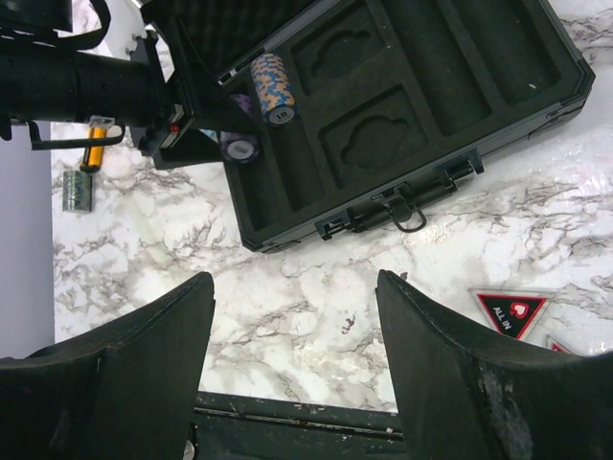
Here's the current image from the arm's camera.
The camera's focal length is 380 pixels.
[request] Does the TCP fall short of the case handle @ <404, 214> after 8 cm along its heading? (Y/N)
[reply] Y
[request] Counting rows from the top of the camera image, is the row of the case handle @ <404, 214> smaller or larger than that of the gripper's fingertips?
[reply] smaller
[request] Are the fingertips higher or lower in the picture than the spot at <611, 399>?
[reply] higher
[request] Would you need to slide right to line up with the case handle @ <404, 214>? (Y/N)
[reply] Y
